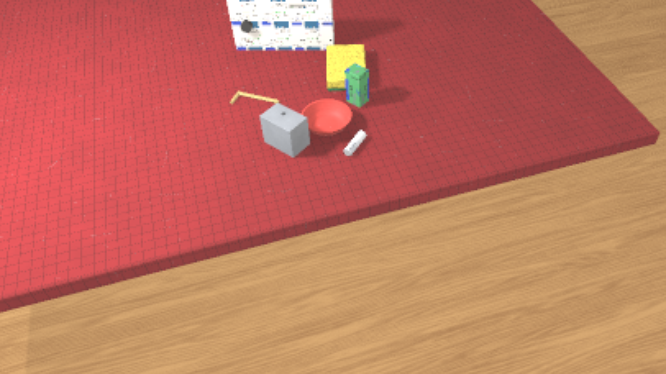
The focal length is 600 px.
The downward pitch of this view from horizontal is 47°.
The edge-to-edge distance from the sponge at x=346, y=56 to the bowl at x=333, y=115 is 5.2 centimetres.
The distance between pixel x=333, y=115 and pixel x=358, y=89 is 6.1 centimetres.
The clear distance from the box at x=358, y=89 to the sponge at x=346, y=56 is 1.0 centimetres.
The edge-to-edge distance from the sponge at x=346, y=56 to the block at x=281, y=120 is 12.1 centimetres.
